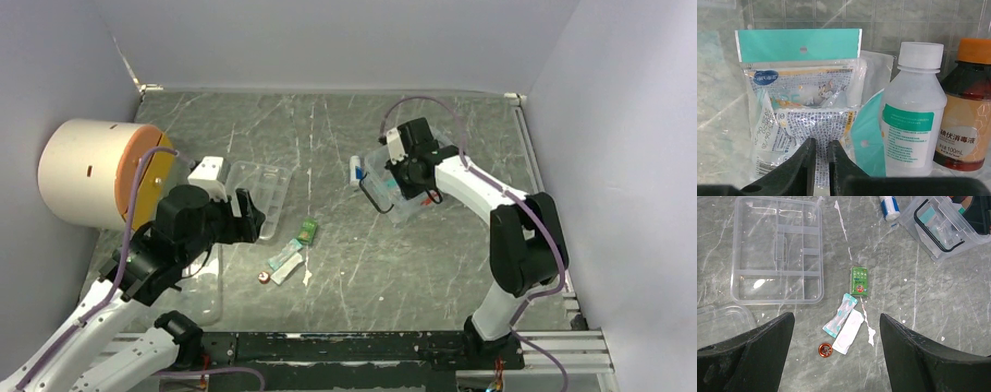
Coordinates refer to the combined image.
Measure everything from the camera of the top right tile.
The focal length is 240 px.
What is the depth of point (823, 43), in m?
0.156
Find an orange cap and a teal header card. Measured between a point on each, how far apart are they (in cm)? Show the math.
Orange cap: at (980, 51), depth ≈ 16.4 cm
Teal header card: at (869, 141), depth ≈ 15.5 cm
Gap in the image plane ≈ 10.0 cm
Depth gap = 16.4 - 15.5 = 0.9 cm
Distance = √(gap in the image plane² + depth gap²) = √(10.0² + 0.9²) = 10.0 cm
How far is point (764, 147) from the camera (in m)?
0.148
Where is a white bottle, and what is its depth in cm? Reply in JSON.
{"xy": [913, 116], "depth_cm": 16.4}
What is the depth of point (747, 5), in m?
0.169
